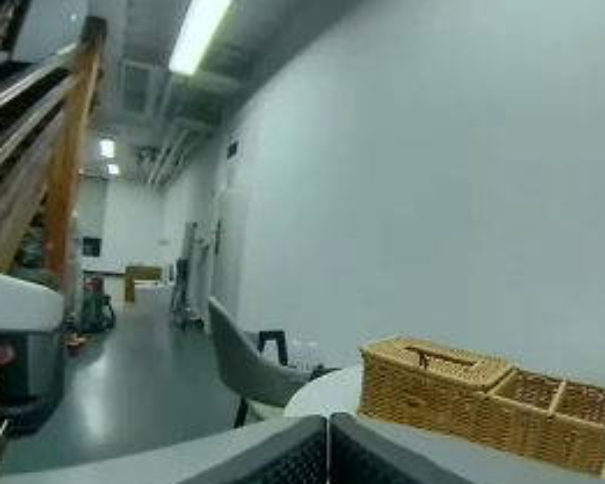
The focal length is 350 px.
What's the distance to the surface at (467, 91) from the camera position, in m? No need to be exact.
0.98 meters, roughly.

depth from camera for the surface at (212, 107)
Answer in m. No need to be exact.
4.07 meters.

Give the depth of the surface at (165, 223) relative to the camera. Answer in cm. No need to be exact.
The surface at (165, 223) sits about 497 centimeters away.

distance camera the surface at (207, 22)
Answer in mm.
About 2043 millimeters.

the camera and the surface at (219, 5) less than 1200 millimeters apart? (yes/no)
No

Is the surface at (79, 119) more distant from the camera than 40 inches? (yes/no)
Yes

